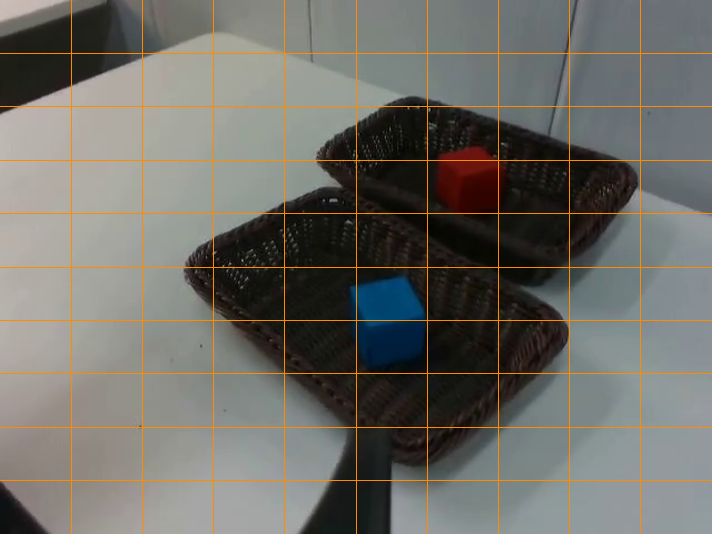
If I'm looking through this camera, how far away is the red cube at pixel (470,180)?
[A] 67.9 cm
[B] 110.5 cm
A

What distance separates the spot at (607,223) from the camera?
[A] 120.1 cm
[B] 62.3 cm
B

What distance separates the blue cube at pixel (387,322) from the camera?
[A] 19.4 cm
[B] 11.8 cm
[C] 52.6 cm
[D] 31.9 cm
C

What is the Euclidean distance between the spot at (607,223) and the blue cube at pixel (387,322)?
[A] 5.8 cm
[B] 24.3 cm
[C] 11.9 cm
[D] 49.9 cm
B

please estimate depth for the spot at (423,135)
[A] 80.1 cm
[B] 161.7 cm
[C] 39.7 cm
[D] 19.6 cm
A

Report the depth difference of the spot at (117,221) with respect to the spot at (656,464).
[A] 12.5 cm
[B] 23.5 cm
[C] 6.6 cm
B

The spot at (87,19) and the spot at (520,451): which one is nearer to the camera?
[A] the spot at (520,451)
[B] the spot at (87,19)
A

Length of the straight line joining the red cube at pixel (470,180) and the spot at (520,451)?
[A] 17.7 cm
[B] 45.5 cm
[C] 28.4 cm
C

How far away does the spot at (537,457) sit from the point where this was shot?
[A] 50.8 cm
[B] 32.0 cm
A

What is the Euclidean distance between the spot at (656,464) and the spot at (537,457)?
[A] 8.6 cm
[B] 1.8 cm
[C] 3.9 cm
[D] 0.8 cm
A

